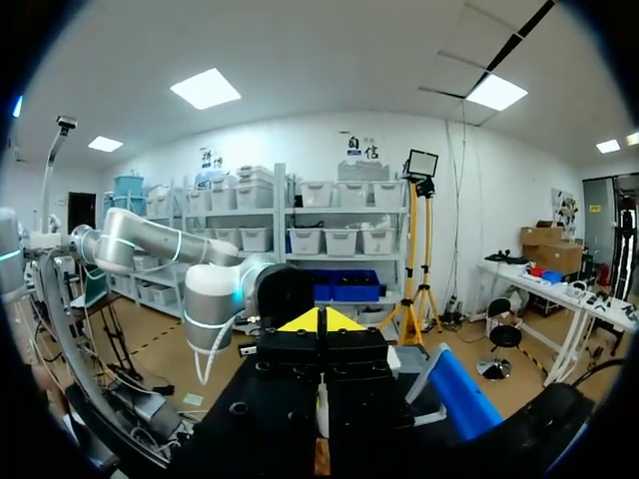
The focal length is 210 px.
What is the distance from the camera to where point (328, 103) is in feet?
6.978

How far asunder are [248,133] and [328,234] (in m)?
1.804

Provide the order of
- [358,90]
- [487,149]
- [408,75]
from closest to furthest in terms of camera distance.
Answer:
[408,75] → [358,90] → [487,149]

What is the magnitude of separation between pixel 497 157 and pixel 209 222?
162.62 inches

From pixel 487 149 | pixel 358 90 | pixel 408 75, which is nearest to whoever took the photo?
pixel 408 75

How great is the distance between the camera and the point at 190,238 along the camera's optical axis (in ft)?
1.921

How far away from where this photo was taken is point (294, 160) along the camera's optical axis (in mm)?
2387

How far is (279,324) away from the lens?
0.219m

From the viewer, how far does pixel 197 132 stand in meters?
2.484

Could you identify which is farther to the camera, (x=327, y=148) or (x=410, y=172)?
(x=327, y=148)

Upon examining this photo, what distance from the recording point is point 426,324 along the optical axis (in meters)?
2.057

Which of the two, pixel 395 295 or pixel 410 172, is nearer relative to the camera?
pixel 410 172

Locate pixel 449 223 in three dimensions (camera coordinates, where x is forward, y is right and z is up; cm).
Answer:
(223.3, 152.9, 11.7)

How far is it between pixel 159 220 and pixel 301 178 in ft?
7.633

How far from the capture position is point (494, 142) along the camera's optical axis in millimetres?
2108

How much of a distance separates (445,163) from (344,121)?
1.357 meters

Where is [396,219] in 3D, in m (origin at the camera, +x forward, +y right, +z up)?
(2.173, 0.787, 0.147)

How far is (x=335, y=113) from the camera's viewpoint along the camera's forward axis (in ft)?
7.589

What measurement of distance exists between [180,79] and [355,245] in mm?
2381

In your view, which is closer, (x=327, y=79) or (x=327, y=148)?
(x=327, y=79)

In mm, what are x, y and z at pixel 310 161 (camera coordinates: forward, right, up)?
(2371, -161, 837)

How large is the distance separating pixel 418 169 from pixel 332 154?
44.11 inches

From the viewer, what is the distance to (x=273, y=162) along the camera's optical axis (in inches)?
94.96
